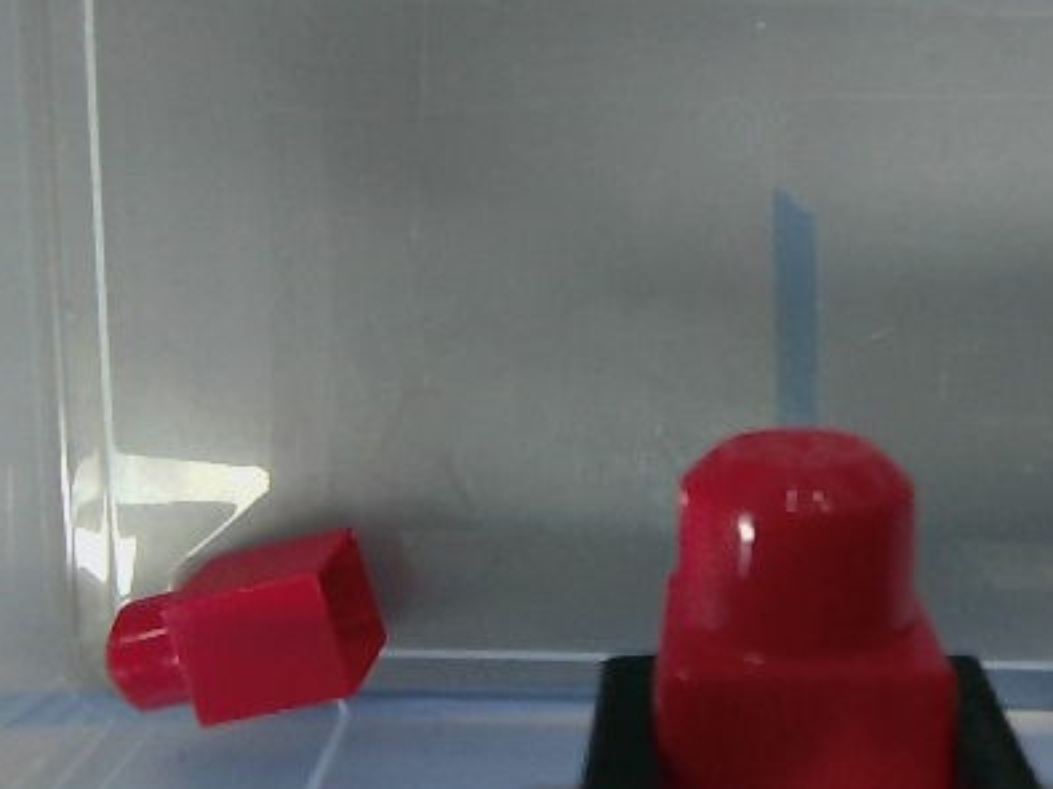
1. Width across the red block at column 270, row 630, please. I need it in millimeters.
roughly 37 millimeters
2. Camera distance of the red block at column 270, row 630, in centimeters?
roughly 27.5 centimeters
